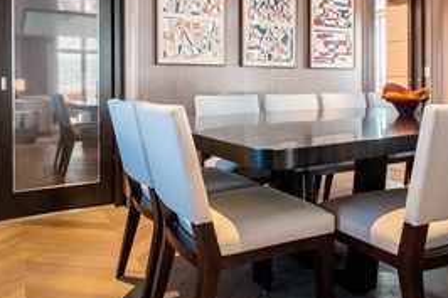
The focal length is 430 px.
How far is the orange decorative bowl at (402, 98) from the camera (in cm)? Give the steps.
Edge pixels: (380, 94), (428, 100)
Real size ≈ 29.3 cm
Apparent size = √((428 − 380)² + (100 − 94)²) = 48 px
Distance from the camera = focal length × real size / apparent size = 430 × 29.3 / 48 = 262.5 cm
